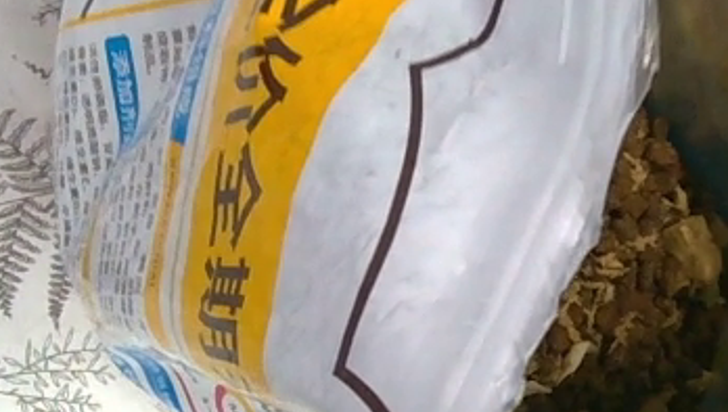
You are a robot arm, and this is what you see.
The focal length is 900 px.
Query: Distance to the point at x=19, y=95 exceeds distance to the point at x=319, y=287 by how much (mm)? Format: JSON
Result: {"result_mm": 240}
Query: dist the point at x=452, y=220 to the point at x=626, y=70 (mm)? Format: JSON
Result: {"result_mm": 28}
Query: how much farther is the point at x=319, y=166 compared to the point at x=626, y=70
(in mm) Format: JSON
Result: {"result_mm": 28}
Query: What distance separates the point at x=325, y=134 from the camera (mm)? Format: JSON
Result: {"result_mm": 134}
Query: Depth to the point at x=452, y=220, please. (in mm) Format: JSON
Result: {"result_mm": 115}
